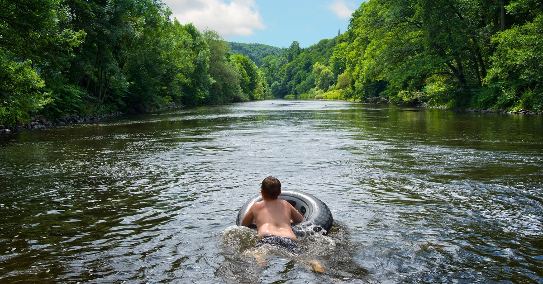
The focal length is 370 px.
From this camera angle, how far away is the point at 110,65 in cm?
2950

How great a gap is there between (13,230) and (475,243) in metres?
6.30

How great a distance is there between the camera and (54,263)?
423 cm

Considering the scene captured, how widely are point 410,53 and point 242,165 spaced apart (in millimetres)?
28323

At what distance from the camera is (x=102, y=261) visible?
169 inches

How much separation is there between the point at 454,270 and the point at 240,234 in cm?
260

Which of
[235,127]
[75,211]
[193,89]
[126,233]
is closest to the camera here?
[126,233]

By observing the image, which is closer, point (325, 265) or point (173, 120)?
point (325, 265)

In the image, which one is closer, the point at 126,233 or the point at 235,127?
the point at 126,233

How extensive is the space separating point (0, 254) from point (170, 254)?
80.1 inches

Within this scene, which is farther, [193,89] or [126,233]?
[193,89]

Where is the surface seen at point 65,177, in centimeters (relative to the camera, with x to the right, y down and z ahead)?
(-486, 85, 875)

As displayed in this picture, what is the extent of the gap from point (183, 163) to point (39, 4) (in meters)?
7.79

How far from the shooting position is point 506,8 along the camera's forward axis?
77.5 ft

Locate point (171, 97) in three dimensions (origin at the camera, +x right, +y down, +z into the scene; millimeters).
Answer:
(-13426, -6031, 49719)

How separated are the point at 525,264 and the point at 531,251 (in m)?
0.44

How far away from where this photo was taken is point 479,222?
5.48 meters

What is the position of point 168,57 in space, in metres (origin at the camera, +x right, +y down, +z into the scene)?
(-11.36, -9.37, 40.97)

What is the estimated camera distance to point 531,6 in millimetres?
24797

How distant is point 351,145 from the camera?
43.3ft

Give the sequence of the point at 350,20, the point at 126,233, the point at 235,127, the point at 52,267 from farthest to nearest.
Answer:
the point at 350,20 > the point at 235,127 > the point at 126,233 > the point at 52,267

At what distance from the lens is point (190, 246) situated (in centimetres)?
482

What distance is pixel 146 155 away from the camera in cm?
1188
